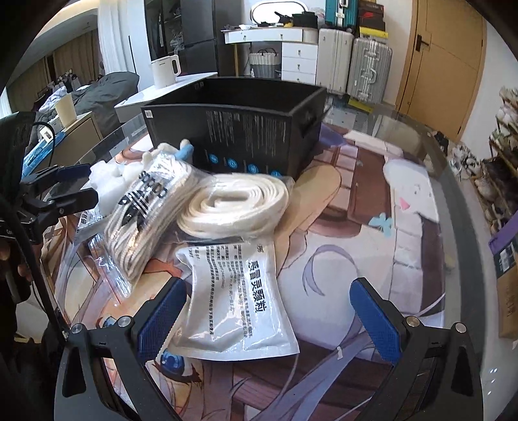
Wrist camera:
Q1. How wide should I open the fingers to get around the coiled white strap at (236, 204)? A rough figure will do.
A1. 8 centimeters.

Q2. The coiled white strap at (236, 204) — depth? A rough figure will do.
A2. 14 centimeters.

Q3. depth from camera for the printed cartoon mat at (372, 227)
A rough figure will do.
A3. 15 centimeters.

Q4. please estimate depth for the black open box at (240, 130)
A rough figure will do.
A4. 14 centimeters.

